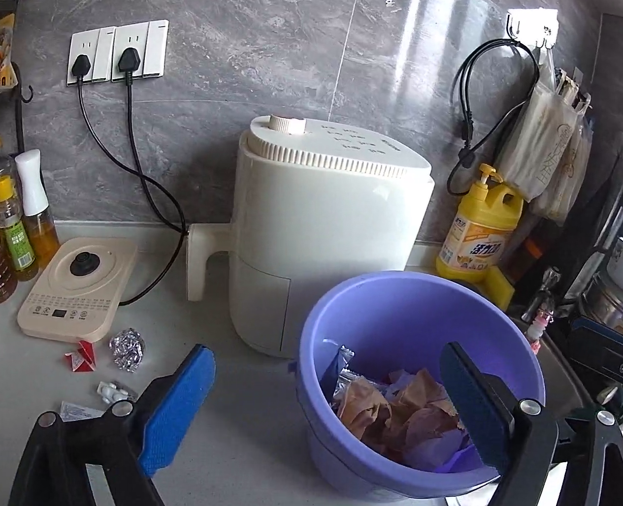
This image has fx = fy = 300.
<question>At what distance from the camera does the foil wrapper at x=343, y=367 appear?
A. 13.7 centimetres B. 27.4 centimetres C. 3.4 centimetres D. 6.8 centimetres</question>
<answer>B.</answer>
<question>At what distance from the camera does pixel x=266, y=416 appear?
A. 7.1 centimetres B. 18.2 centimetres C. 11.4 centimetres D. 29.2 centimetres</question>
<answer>D.</answer>
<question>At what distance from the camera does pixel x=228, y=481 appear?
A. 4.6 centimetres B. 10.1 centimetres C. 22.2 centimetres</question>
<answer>C.</answer>
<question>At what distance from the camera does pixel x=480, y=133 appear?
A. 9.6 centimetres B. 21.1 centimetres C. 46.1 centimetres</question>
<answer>C.</answer>
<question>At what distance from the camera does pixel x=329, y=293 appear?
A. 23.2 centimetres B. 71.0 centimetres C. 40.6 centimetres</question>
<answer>A.</answer>
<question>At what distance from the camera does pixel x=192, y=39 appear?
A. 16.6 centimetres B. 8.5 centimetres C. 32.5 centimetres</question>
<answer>C.</answer>
